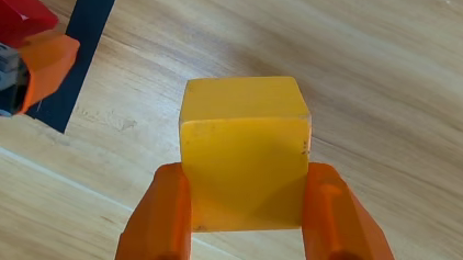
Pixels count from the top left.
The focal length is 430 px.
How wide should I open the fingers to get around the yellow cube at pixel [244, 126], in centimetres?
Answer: 4 cm
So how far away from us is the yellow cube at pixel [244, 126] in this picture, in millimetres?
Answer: 126 mm
